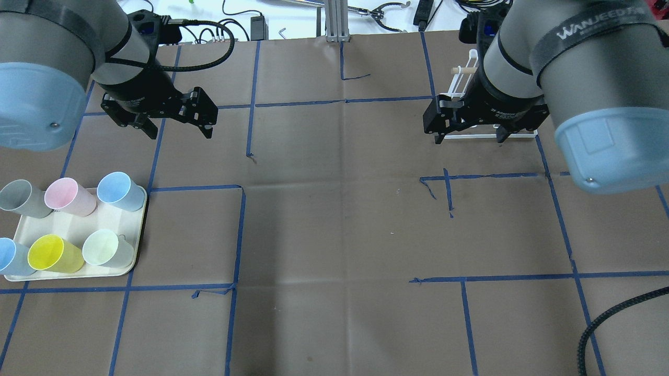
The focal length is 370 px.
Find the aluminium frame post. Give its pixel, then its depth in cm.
(337, 30), 103.2 cm
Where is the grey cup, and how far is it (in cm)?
(33, 204), 84.4 cm
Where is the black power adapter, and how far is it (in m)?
(259, 29), 1.203 m
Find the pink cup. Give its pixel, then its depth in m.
(63, 195), 0.865 m
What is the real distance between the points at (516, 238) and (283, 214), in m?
0.528
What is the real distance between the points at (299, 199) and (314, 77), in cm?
37.3
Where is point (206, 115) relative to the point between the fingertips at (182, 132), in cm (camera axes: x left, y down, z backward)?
-6.5, -1.4, 7.2
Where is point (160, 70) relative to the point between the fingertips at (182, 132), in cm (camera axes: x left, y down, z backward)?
-2.9, -5.8, 13.5
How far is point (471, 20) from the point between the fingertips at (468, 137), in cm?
17.7
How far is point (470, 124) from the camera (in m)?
0.468
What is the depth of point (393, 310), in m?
0.758
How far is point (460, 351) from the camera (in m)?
0.718
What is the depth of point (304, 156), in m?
0.923
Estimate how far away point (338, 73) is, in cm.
102.8
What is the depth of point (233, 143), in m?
0.948
